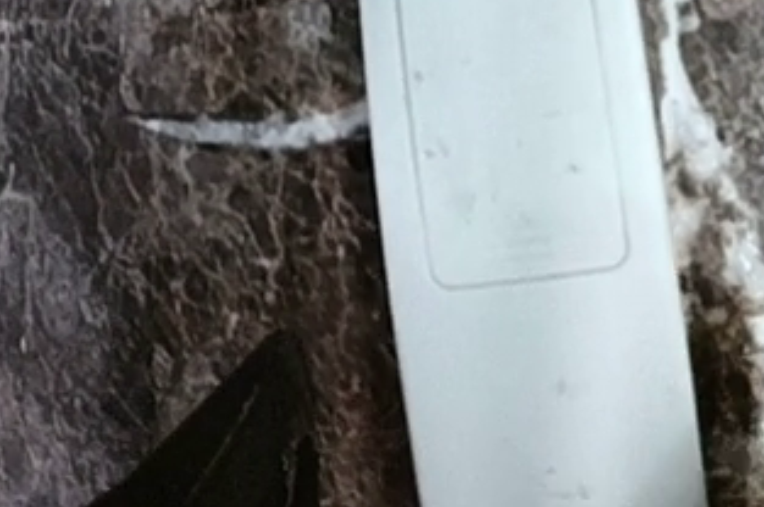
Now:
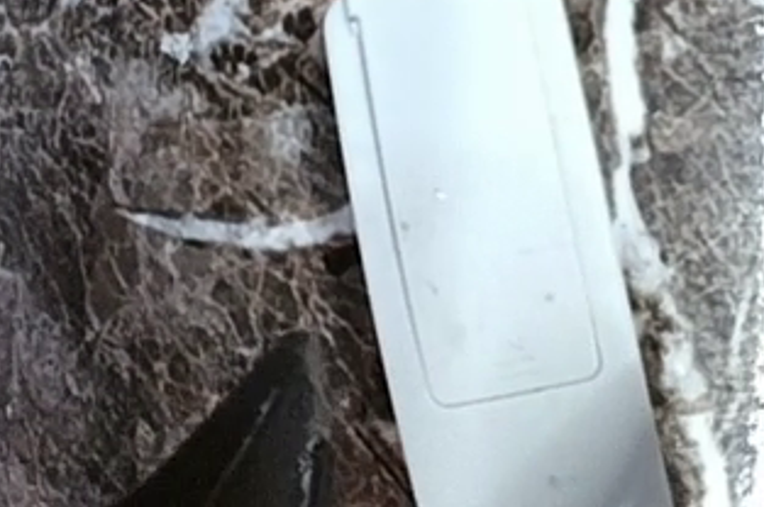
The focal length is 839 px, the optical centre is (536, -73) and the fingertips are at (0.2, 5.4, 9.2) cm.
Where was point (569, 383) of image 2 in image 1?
[591, 271]
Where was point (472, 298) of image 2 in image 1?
[486, 163]
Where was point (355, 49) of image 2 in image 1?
out of view
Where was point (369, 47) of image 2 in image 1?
out of view
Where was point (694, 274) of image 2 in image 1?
[755, 154]
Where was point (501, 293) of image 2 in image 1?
[520, 160]
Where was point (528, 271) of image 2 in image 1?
[552, 137]
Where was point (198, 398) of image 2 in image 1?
[217, 317]
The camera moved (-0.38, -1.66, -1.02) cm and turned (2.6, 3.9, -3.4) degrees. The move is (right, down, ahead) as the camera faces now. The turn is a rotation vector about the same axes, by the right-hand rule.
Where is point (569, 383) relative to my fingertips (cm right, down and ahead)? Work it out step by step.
In image 1: (591, 271)
Lens distortion: too large to triangulate
Depth: about 10.3 cm
Right of the camera: about 0.5 cm
Down from the camera: about 6.2 cm
Offset = (right, down, depth) - fingertips = (0.5, 6.2, 10.3) - (0.2, 5.4, 9.2) = (0.3, 0.8, 1.1) cm
Between the fingers? maybe
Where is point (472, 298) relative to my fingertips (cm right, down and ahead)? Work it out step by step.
In image 1: (486, 163)
Lens distortion: too large to triangulate
Depth: about 10.7 cm
Right of the camera: about -0.9 cm
Down from the camera: about 5.1 cm
Offset = (right, down, depth) - fingertips = (-0.9, 5.1, 10.7) - (0.2, 5.4, 9.2) = (-1.1, -0.3, 1.5) cm
Between the fingers? maybe
